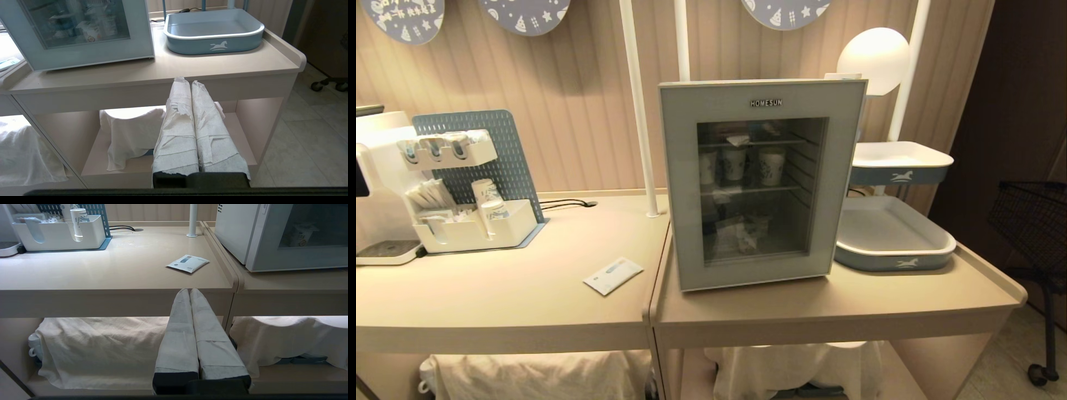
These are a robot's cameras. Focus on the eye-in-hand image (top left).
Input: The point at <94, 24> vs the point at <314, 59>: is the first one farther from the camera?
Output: No.
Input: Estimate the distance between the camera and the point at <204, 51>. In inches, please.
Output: 22.7 inches.
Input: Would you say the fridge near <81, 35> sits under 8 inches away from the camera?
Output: No.
